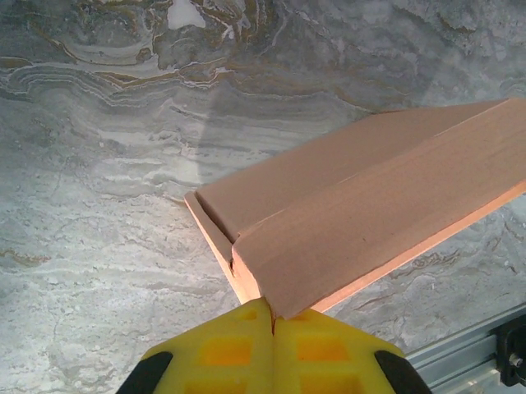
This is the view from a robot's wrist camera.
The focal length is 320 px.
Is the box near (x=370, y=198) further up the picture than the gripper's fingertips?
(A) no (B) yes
(B) yes
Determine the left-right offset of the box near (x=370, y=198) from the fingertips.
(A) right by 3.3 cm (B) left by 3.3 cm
(A) right by 3.3 cm
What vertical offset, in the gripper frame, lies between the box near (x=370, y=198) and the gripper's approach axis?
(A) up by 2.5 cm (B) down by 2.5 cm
(A) up by 2.5 cm
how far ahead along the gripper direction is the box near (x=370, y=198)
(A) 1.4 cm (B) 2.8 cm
(B) 2.8 cm
